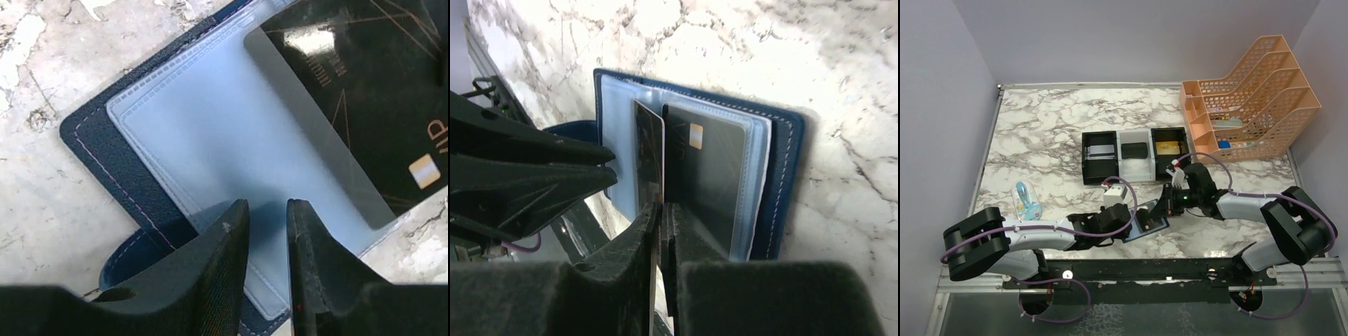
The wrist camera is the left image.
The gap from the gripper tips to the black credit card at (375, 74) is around 6 cm.
